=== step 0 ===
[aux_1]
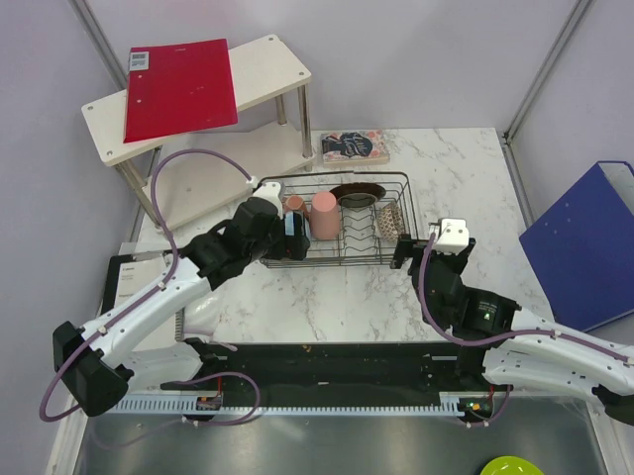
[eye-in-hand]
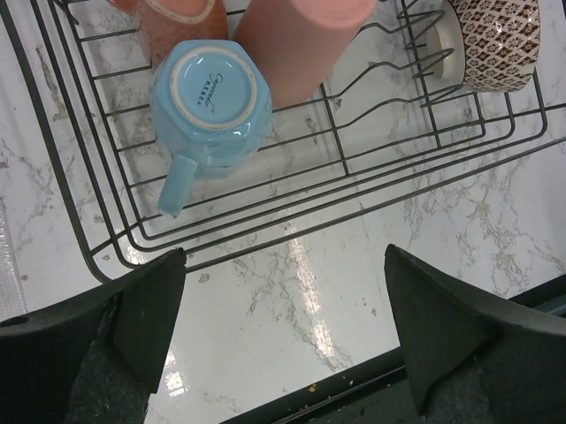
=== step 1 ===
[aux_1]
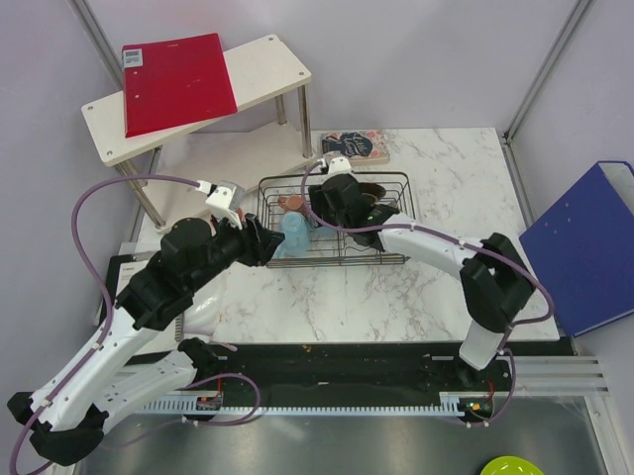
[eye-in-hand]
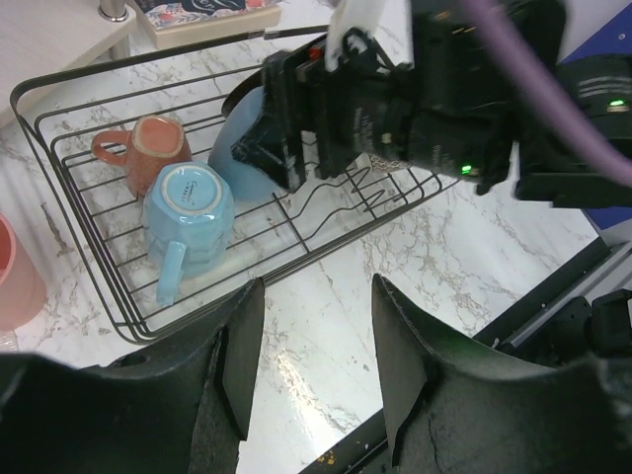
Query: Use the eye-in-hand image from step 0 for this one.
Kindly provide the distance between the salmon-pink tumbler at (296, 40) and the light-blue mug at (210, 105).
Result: Roughly 67 mm
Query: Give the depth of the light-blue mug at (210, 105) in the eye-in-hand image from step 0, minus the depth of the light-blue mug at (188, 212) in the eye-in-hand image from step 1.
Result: -117 mm
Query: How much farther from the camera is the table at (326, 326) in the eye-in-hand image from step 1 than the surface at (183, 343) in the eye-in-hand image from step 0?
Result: 137 mm
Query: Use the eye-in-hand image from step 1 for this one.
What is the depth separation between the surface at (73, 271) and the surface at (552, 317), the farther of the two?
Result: Roughly 177 mm
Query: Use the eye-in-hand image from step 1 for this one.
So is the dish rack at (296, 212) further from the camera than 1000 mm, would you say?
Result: No
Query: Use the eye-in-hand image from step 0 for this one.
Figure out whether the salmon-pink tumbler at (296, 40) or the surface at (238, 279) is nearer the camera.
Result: The salmon-pink tumbler at (296, 40)
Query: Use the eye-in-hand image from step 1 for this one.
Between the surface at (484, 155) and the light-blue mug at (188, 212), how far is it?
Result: Roughly 219 mm
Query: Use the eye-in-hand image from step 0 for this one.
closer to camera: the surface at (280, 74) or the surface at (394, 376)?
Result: The surface at (280, 74)
